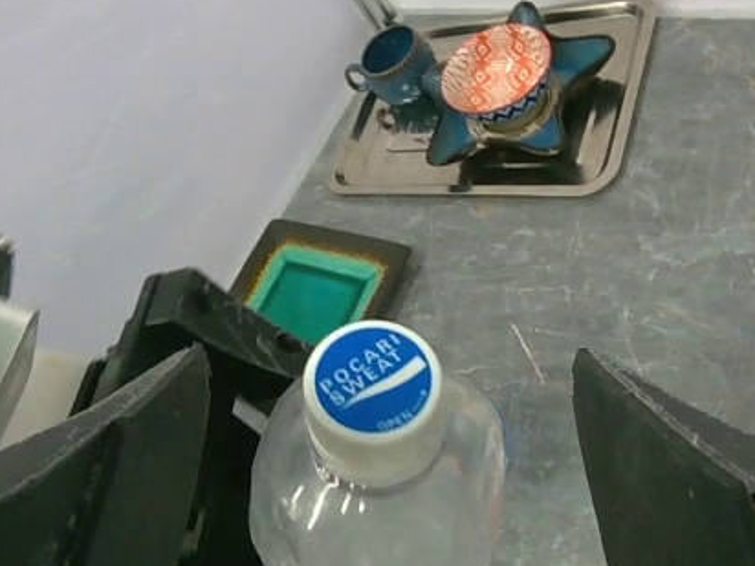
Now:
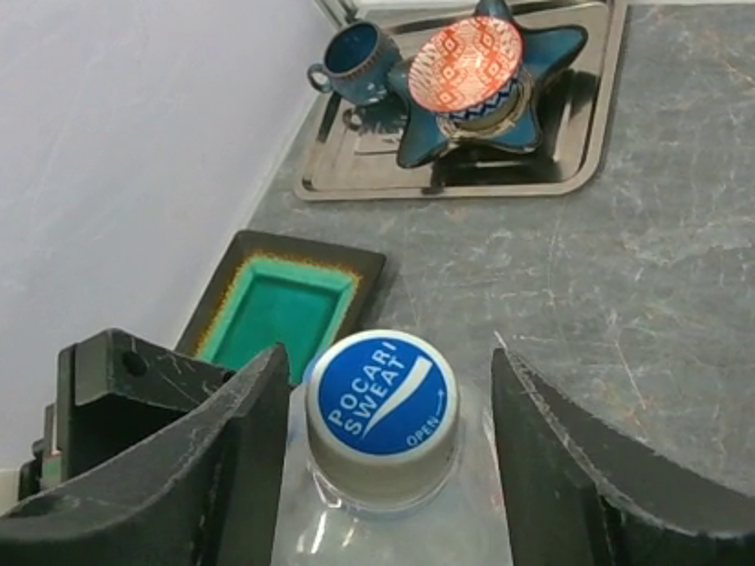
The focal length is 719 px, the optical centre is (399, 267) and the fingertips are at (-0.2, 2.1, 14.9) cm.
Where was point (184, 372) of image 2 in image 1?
[243, 322]
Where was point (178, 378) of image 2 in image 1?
[237, 325]
